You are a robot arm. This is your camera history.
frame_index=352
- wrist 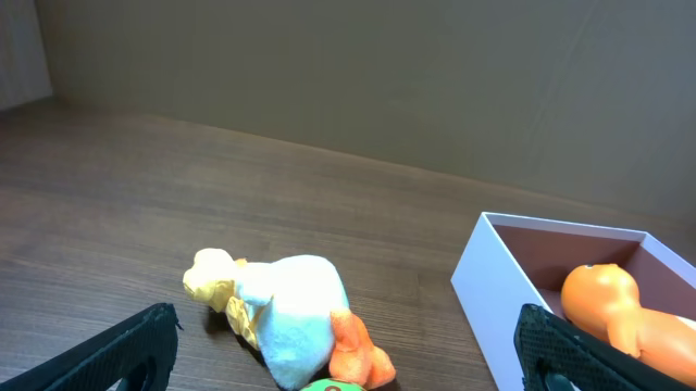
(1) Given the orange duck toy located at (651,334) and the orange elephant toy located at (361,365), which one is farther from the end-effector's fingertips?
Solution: orange duck toy
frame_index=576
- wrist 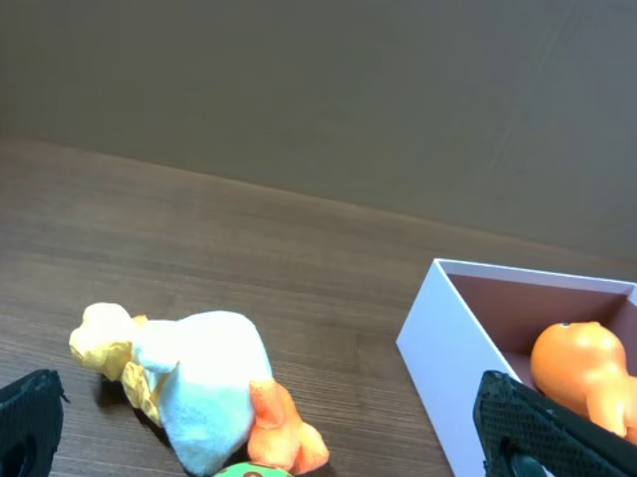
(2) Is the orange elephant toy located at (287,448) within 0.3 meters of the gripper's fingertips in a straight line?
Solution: Yes.
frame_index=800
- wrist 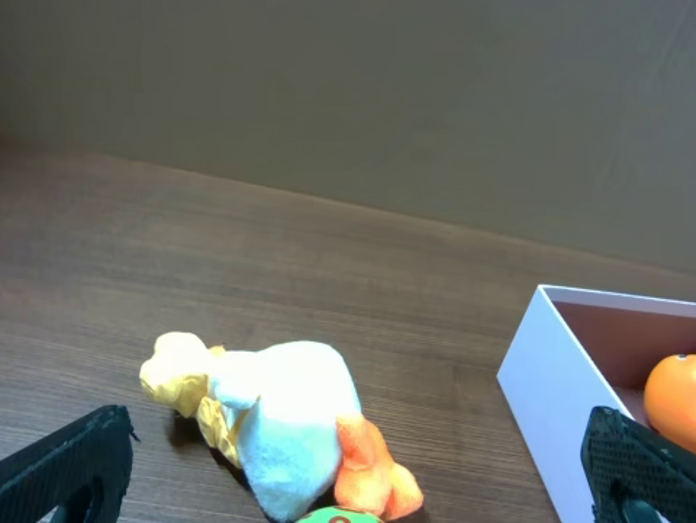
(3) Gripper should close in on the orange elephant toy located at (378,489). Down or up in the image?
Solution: down
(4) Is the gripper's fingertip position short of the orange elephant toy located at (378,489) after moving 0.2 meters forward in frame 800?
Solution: No.
